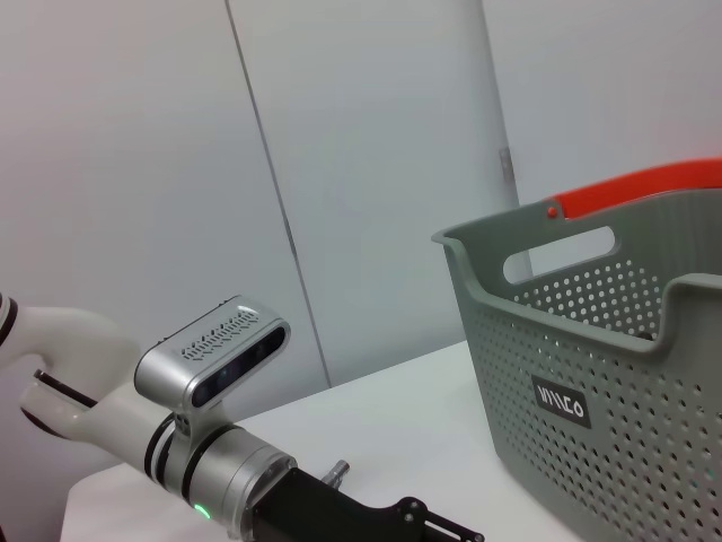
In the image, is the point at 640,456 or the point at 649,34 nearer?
the point at 640,456

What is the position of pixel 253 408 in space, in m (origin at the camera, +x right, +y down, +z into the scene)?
(-0.146, 0.172, 0.873)

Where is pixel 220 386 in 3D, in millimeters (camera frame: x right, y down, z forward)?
(-95, 73, 441)

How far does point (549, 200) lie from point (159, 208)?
0.45 meters

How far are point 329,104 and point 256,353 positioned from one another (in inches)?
18.01

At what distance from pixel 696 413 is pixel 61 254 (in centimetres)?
68.5

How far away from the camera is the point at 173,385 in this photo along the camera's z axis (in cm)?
42.7

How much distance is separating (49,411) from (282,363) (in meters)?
0.40

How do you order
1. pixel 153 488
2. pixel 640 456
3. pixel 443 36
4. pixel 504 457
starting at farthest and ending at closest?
pixel 443 36, pixel 153 488, pixel 504 457, pixel 640 456

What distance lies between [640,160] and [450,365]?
1.036 feet

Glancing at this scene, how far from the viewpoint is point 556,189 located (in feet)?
2.67

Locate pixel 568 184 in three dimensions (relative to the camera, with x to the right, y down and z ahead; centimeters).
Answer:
(23.1, -10.2, 79.0)

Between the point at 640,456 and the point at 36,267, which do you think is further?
the point at 36,267

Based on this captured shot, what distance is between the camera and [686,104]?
0.60 m

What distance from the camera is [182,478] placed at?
1.501ft

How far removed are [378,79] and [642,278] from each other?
0.41 m

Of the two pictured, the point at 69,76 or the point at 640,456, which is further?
the point at 69,76

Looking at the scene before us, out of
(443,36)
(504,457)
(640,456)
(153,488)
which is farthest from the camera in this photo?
(443,36)

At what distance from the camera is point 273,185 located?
0.83 metres

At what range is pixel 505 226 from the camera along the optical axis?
574 mm

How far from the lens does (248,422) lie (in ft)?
2.63

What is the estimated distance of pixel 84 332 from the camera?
1.660 feet

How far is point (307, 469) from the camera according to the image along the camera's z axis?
65.3 centimetres
